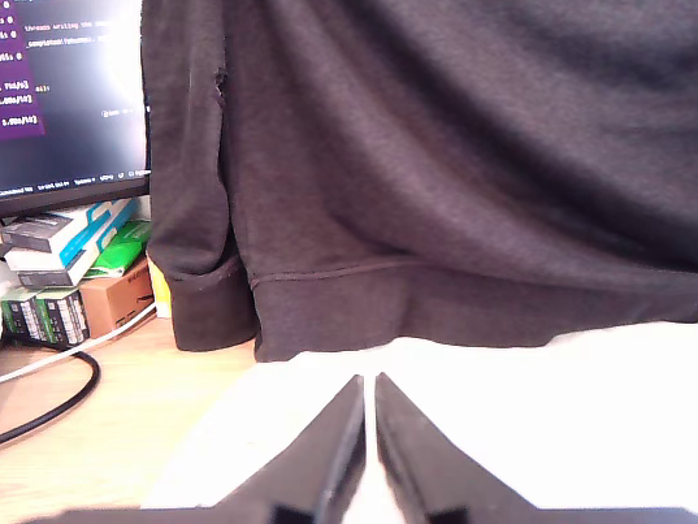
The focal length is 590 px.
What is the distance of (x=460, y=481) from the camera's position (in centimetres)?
8.5

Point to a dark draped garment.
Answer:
(471,138)

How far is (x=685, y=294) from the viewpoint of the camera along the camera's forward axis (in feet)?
1.496

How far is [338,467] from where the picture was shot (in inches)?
3.60

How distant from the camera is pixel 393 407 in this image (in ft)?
0.370

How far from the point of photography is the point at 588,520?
0.184 ft
